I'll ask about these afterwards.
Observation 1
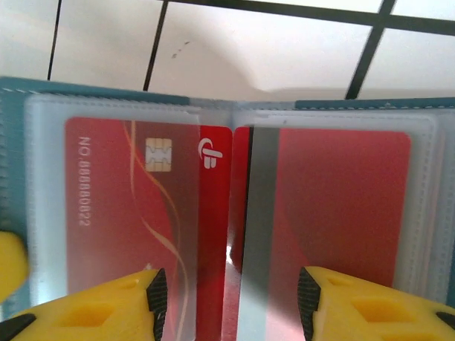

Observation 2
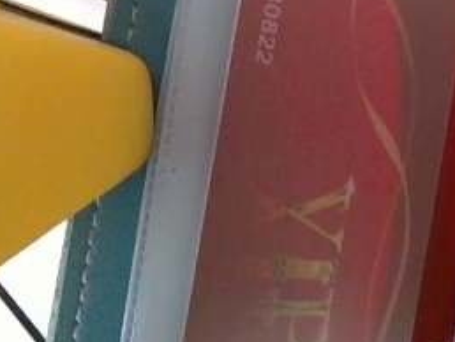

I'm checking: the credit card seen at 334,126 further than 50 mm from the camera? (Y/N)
Y
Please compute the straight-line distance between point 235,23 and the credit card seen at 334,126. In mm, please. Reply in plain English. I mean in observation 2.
They're about 23 mm apart.
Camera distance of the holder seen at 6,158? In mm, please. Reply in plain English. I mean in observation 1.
78 mm from the camera.
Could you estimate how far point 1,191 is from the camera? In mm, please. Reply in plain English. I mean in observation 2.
It's 77 mm away.
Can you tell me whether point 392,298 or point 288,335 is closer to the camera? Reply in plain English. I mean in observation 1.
Point 392,298 is the nearer one.
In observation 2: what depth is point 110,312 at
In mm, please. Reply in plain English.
97 mm.
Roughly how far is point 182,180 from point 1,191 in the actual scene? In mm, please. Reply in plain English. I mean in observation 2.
I'd say 28 mm.
